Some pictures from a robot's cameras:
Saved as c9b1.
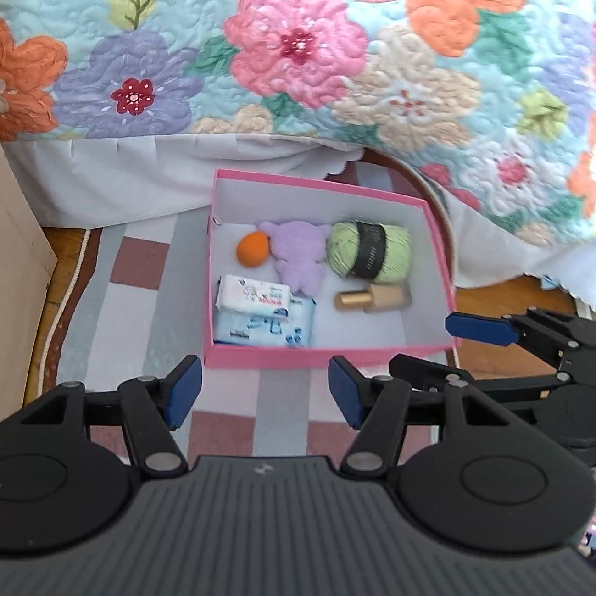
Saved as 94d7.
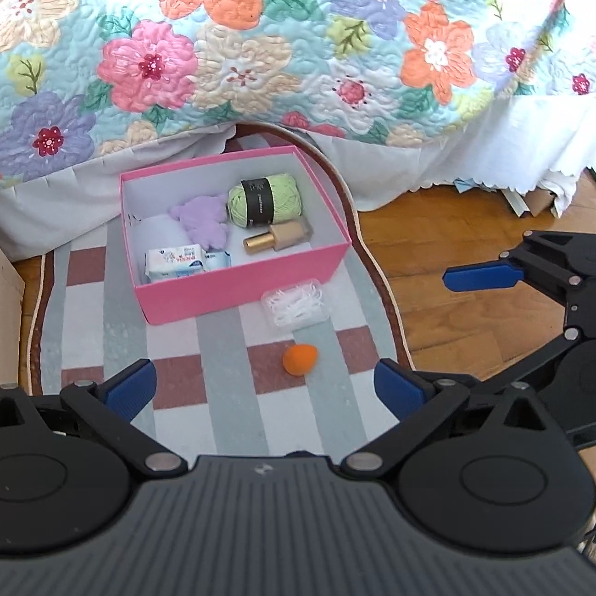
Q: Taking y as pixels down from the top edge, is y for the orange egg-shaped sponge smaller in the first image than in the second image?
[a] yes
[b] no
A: a
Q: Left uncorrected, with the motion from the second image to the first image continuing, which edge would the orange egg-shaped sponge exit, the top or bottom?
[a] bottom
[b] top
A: b
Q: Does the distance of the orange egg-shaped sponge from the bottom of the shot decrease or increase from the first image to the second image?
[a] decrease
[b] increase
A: a
